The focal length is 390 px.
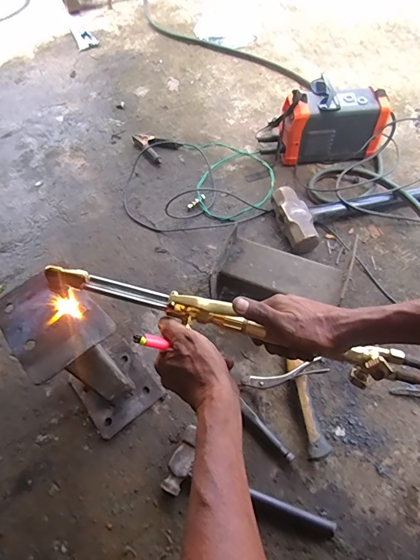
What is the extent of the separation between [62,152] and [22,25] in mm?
804

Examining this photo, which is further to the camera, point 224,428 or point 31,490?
point 31,490

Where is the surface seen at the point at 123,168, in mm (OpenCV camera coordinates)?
(-235, -302, 1048)

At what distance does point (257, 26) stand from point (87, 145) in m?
0.80

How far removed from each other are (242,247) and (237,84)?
0.71 meters

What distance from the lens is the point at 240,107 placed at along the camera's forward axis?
1.15 metres

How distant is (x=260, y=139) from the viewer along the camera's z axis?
1.06 m

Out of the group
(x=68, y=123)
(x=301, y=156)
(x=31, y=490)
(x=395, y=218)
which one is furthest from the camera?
(x=68, y=123)

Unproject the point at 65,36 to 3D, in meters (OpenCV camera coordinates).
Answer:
(-0.539, -0.910, 1.413)

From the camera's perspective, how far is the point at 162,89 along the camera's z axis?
122.1 centimetres

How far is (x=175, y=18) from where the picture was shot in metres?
1.43

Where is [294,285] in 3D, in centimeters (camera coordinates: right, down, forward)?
(15.4, 1.0, 72.4)

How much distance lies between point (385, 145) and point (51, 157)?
2.956 feet

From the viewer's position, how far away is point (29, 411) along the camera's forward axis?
2.411ft

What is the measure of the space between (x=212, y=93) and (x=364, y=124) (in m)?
0.51

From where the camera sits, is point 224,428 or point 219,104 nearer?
point 224,428

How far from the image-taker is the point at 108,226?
37.57 inches

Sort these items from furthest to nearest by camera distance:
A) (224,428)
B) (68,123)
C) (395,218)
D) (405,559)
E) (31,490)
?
(68,123), (395,218), (31,490), (405,559), (224,428)

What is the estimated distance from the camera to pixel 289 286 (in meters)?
0.73

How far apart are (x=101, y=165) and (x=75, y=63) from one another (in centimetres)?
53.5

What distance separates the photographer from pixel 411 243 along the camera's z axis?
34.10 inches

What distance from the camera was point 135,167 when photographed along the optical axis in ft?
3.42

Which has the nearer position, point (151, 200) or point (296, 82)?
point (151, 200)
